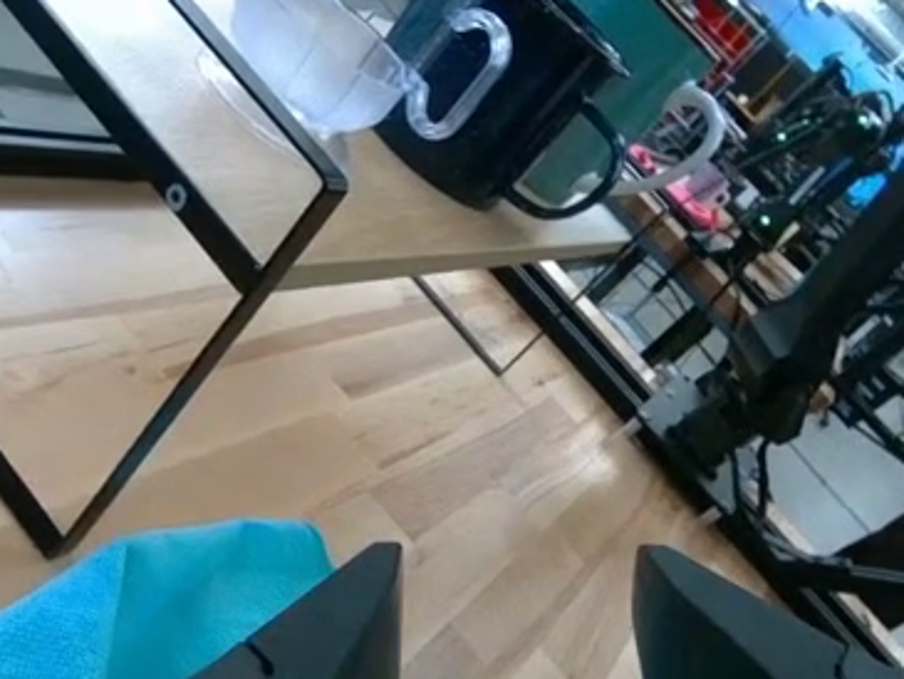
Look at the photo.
Prompt: Tell me which way, left or right, the TCP should go for the handle at pixel 538,211.
Response: right

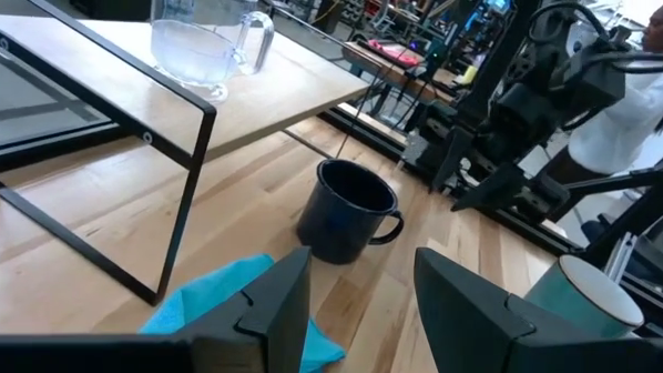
Prompt: Tell me which way, left or right, the TCP should go for the teal cloth at pixel 212,289.
Response: left

